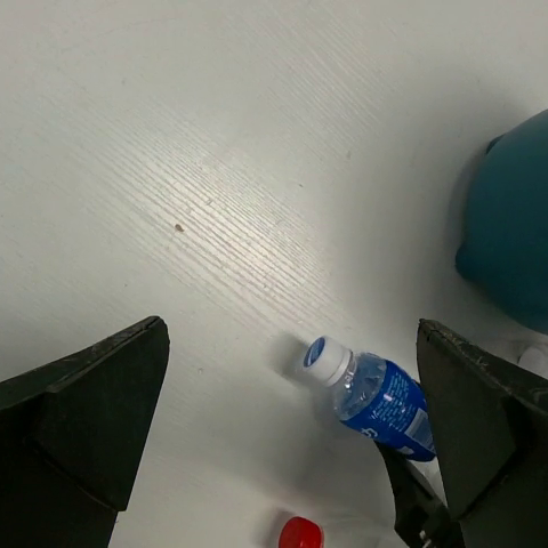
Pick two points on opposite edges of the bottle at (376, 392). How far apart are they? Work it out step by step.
True size ≈ 5.4 cm
Edge pixels: (357, 430), (392, 362)
Size in pixels = √((392 − 357)² + (430 − 362)²) = 76 px
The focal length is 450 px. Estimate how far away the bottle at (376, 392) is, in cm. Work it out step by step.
Depth = focal length × true size ÷ size in pixels = 450 × 5.4 ÷ 76 = 32.0 cm
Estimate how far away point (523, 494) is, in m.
0.074
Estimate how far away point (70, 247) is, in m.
0.295
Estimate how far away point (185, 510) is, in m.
0.324
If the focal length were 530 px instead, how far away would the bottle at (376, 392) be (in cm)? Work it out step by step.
Depth = focal length × true size ÷ size in pixels = 530 × 5.4 ÷ 76 = 37.7 cm
